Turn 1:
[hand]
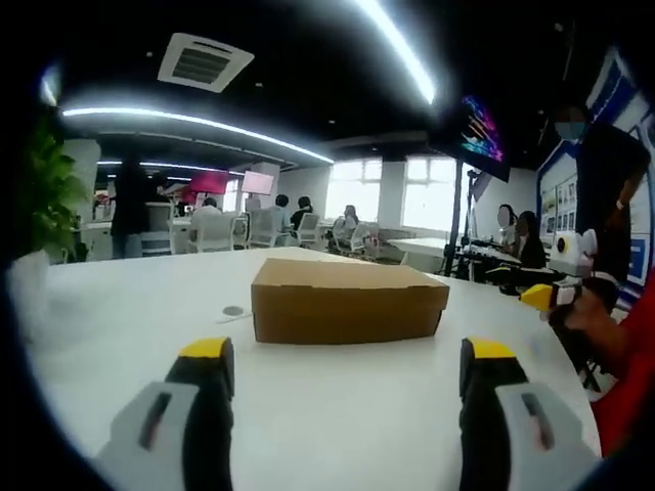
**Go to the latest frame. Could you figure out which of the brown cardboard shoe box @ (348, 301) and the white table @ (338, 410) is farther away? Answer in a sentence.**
Of the brown cardboard shoe box @ (348, 301) and the white table @ (338, 410), the more remote from the camera is the brown cardboard shoe box.

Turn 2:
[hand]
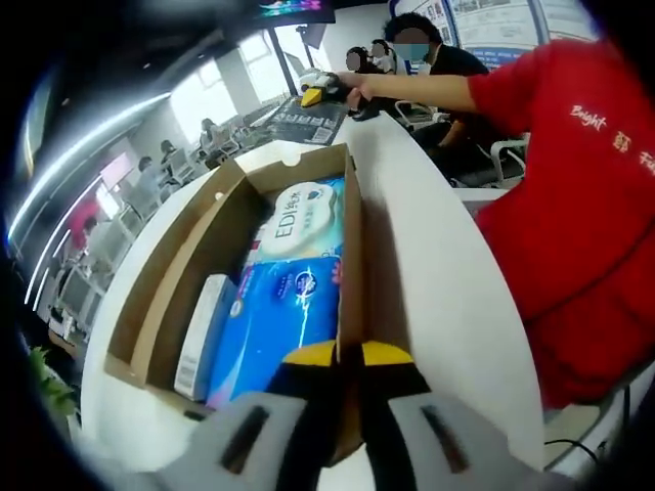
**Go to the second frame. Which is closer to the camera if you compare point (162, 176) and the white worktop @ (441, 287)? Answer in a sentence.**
Between point (162, 176) and the white worktop @ (441, 287), the lens is nearest to the white worktop @ (441, 287).

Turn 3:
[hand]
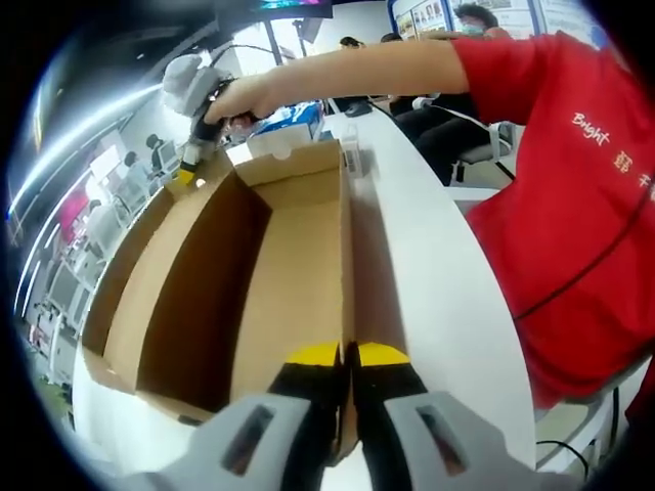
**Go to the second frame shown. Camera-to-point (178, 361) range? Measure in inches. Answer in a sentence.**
The estimated depth of point (178, 361) from the camera is 5.1 inches.

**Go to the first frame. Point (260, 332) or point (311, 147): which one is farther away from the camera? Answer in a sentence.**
Of the two, point (260, 332) and point (311, 147), the farther is point (311, 147).

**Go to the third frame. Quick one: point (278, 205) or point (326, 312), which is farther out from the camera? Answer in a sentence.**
Of point (326, 312) and point (278, 205), the more distant from the viewpoint is point (278, 205).

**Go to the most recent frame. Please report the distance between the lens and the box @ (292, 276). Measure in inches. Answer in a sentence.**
The image puts the box @ (292, 276) at a depth of 8.9 inches.

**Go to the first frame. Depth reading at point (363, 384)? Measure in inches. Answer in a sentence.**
Along the camera's viewing axis, point (363, 384) is 8.5 inches out.

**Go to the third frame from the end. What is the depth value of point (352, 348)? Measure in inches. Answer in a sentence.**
The z-distance from the camera to point (352, 348) is 11.6 inches.

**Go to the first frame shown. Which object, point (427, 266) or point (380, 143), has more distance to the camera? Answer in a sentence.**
Given point (427, 266) and point (380, 143), the farther one from the lens is point (380, 143).

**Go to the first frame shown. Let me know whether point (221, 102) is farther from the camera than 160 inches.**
No

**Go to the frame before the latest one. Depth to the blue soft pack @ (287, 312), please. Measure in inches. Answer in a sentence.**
The blue soft pack @ (287, 312) sits 5.6 inches from the camera.

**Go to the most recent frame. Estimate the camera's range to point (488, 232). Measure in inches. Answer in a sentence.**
The camera sees point (488, 232) at a depth of 9.7 inches.

